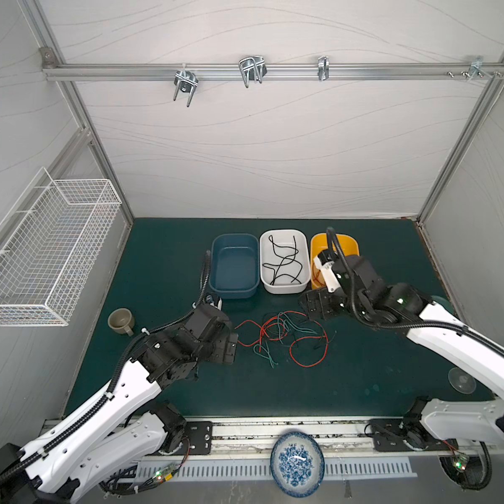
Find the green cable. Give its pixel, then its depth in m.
(263, 352), 0.885 m
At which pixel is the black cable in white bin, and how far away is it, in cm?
(291, 259), 109.4 cm
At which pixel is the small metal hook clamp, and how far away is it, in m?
(323, 72), 0.793 m
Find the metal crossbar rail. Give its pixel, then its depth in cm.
(238, 72), 68.4 cm
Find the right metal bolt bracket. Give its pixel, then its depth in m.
(476, 68), 0.781 m
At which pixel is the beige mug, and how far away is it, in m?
(120, 320), 0.930 m
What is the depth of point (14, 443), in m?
0.417
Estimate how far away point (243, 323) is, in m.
0.937
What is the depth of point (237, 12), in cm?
73.7
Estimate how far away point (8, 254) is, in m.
0.632
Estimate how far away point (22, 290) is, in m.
0.652
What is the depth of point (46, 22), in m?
0.750
